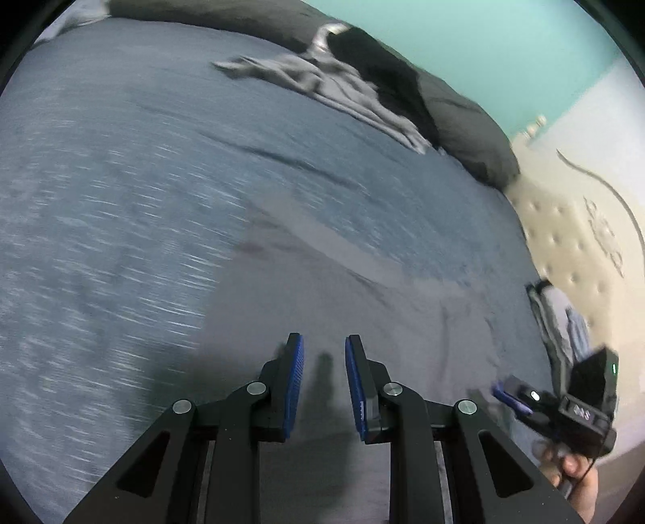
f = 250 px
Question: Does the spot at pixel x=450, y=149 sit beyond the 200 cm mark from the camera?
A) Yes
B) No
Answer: B) No

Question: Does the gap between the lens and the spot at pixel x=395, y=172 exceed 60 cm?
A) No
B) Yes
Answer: A) No

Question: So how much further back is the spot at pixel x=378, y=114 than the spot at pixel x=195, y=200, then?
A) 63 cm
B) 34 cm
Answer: B) 34 cm

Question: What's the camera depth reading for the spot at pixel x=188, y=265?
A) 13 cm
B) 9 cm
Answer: A) 13 cm

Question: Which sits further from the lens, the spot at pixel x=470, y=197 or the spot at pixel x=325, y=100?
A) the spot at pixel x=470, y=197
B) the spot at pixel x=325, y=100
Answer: A) the spot at pixel x=470, y=197

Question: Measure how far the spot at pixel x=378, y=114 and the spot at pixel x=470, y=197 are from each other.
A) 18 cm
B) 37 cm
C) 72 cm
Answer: B) 37 cm

